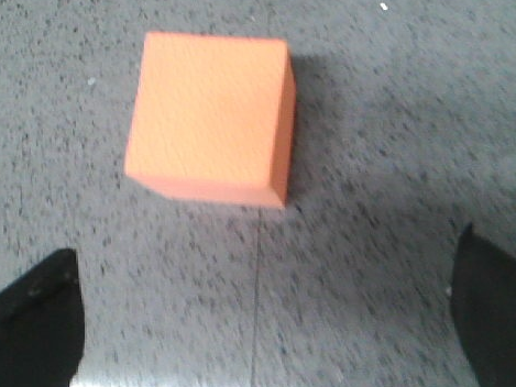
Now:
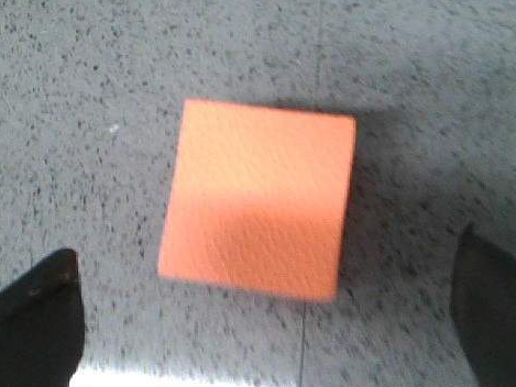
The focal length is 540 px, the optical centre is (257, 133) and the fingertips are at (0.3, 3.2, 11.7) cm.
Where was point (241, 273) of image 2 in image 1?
[193, 167]
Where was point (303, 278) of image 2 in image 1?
[243, 168]
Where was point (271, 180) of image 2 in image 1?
[217, 93]
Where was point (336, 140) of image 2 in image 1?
[270, 59]
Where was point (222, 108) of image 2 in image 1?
[177, 38]
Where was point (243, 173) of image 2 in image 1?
[194, 88]
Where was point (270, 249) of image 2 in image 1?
[216, 146]
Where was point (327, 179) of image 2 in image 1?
[263, 90]
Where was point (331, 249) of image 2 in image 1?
[267, 145]
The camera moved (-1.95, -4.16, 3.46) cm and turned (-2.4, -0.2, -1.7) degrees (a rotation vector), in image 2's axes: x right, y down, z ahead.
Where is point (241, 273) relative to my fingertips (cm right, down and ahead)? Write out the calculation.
Same point in image 1: (193, 167)
Lens distortion: small
With the camera's turn undone = (193, 167) rotated by (2.4, 0.2, 1.7) degrees = (194, 142)
Parallax in y = 142 - 273 = -131 px
Pixels from centre = 142 - 133 = 9 px
Depth = (focal length * move down - pixels from centre * move ahead) / parallax = (540 * (-4.16) - 9 * 3.46) / (-131) = (-2246.4 - 31.14) / (-131) = -2277.54 / (-131) = 17.4 cm
Right of the camera = (x - centre x) * depth / focal length = (241 - 257) * 17.4 / 540 = -0.5 cm
Down from the camera = (y - centre y) * depth / focal length = (273 - 133) * 17.4 / 540 = 4.5 cm
From the fingertips = (right, down, depth) - fingertips = (-0.5, 4.5, 17.4) - (0.3, 3.2, 11.7) = (-0.8, 1.3, 5.7) cm
Would closing now pinch that exact spot? no
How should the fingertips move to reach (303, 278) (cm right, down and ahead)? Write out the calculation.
Same point in image 1: (243, 168)
Lens distortion: small
With the camera's turn undone = (243, 168) rotated by (2.4, 0.2, 1.7) degrees = (244, 145)
Parallax in y = 145 - 278 = -133 px
Pixels from centre = 145 - 133 = 12 px
Depth = (focal length * move down - pixels from centre * move ahead) / parallax = (540 * (-4.16) - 12 * 3.46) / (-133) = (-2246.4 - 41.52) / (-133) = -2287.92 / (-133) = 17.2 cm
Right of the camera = (x - centre x) * depth / focal length = (303 - 257) * 17.2 / 540 = 1.5 cm
Down from the camera = (y - centre y) * depth / focal length = (278 - 133) * 17.2 / 540 = 4.6 cm
From the fingertips = (right, down, depth) - fingertips = (1.5, 4.6, 17.2) - (0.3, 3.2, 11.7) = (1.2, 1.4, 5.5) cm
Would closing now pinch that exact spot? no
